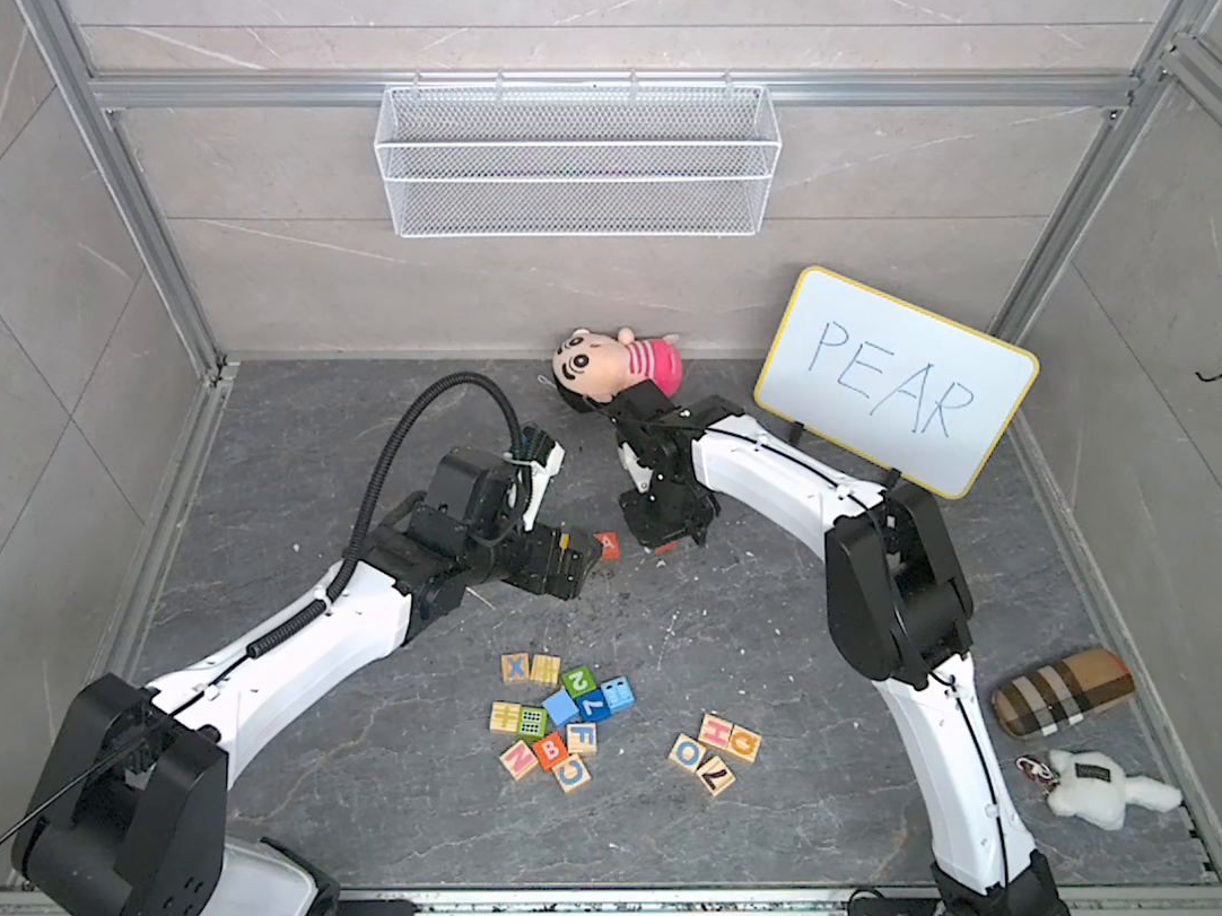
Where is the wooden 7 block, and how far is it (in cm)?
(715, 775), 83.8 cm
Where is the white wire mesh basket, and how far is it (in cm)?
(446, 175), 95.5 cm
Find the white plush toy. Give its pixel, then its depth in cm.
(1092, 790), 81.2 cm
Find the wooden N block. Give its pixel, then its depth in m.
(521, 759), 0.849 m
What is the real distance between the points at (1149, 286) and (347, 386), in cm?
103.3
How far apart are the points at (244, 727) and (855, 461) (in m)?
0.870
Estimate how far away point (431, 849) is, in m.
0.809
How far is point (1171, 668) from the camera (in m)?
0.941
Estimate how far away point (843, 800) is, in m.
0.840
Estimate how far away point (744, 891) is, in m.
0.791
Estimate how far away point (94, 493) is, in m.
0.999
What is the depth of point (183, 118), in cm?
97.5
